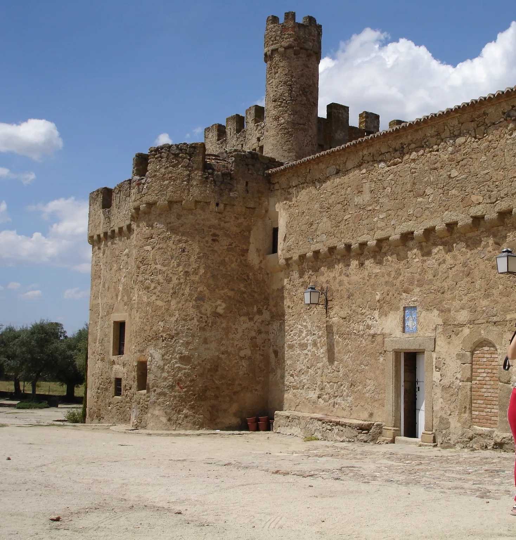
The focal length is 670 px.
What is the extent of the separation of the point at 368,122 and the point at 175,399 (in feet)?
38.7

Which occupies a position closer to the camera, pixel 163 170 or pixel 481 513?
pixel 481 513

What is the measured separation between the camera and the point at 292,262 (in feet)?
48.5

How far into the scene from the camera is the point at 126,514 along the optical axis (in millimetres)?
6320

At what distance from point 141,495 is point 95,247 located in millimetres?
13467

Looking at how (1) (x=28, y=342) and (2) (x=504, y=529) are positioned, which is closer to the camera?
(2) (x=504, y=529)

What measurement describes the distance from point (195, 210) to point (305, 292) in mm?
3316

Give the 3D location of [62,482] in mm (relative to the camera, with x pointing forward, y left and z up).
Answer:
(8000, 2328, -2529)

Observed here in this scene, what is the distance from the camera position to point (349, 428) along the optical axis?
41.0 feet

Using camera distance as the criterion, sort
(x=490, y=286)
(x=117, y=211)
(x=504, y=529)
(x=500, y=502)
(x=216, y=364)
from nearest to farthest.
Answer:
(x=504, y=529), (x=500, y=502), (x=490, y=286), (x=216, y=364), (x=117, y=211)

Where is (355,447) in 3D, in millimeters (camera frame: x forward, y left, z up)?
(11711, -1708, -3089)

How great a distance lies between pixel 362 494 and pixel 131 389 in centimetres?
987

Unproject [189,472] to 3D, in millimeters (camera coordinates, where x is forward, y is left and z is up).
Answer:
(8898, 911, -2687)

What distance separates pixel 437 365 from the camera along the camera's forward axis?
1136 cm

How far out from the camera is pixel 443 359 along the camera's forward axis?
37.0 ft

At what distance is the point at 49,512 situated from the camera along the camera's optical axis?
6379 mm

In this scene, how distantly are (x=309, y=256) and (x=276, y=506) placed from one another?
805cm

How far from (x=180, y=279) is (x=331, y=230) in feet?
11.9

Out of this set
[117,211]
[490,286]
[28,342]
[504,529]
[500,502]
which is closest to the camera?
[504,529]

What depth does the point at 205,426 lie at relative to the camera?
1441 centimetres

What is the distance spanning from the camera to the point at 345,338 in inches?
521

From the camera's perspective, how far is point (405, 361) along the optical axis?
12133mm

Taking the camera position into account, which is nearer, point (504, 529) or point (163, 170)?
point (504, 529)
